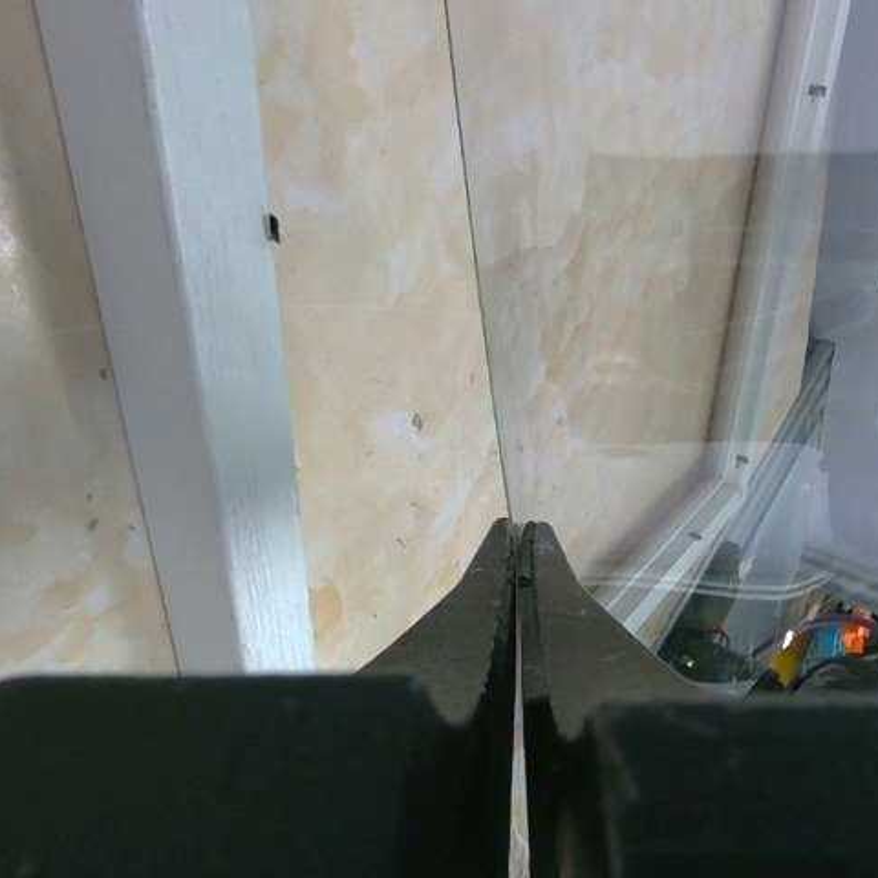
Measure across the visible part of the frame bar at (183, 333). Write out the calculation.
True size ~ 3.0 cm
Endpoints: (108, 341), (281, 323)
Apparent size = sqrt((281 - 108)**2 + (341 - 323)**2) = 174 px
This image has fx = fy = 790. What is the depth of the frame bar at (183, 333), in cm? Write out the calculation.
Depth = focal length * true size / apparent size = 790 * 3.0 / 174 = 13.6 cm
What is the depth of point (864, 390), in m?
0.69
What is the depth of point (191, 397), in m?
0.13
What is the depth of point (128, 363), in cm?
13.5
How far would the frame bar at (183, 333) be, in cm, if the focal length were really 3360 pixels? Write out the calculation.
Depth = focal length * true size / apparent size = 3360 * 3.0 / 174 = 57.9 cm
